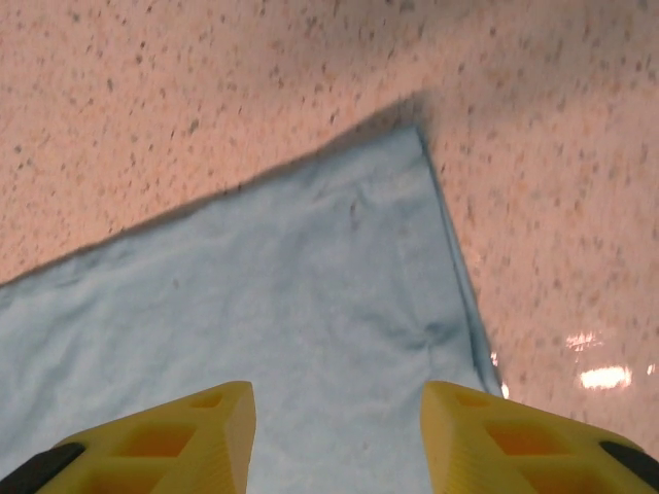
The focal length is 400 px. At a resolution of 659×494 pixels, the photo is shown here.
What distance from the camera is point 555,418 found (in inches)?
2.77

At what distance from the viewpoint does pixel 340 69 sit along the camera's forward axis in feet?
0.52

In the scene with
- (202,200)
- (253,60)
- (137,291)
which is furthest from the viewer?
(137,291)

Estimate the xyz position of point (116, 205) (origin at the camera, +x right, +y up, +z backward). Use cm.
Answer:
(-10.9, 2.3, -20.4)

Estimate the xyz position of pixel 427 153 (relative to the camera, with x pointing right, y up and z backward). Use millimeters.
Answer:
(38, 38, -157)

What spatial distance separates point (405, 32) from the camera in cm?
14.7

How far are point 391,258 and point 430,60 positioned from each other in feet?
0.26

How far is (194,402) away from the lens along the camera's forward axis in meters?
0.08

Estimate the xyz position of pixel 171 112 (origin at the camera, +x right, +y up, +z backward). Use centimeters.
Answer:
(-7.2, 6.3, -18.2)

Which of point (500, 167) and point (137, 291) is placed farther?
point (137, 291)

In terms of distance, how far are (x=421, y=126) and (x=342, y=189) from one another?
0.133 feet

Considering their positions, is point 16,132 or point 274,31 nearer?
point 274,31

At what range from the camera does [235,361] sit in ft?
0.69

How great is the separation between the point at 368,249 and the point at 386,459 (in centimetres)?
11.0

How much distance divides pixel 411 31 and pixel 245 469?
5.87 inches

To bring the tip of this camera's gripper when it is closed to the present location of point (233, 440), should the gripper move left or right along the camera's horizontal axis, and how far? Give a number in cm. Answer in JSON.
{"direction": "left", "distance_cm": 2.0}

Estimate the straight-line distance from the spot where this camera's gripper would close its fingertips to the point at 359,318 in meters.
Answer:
0.09

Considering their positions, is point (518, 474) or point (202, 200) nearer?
point (518, 474)

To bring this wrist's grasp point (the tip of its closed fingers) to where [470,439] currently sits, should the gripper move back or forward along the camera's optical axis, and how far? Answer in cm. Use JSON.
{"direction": "back", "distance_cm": 2.9}

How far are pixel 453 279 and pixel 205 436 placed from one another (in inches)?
4.94

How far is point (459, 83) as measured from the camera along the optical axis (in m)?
0.15

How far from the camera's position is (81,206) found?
21.0cm

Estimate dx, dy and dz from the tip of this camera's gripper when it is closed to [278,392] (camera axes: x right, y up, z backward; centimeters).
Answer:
(-2.9, -3.9, -11.5)

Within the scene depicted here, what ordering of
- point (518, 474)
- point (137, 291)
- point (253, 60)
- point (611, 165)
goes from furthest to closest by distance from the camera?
point (137, 291)
point (253, 60)
point (611, 165)
point (518, 474)

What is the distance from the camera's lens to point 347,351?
0.624ft

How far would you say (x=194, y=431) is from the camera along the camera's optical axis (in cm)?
6.8

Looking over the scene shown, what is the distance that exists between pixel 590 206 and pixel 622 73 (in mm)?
45
